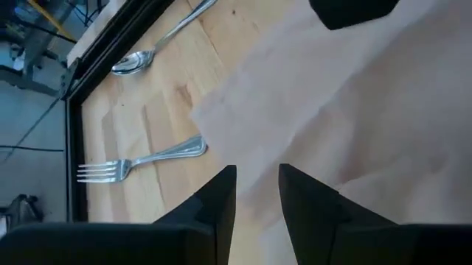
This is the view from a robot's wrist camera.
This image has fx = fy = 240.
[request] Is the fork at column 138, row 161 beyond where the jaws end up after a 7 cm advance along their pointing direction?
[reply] yes
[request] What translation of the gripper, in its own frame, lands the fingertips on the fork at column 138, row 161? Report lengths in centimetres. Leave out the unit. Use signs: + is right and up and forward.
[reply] (-13.1, -7.3, 16.3)
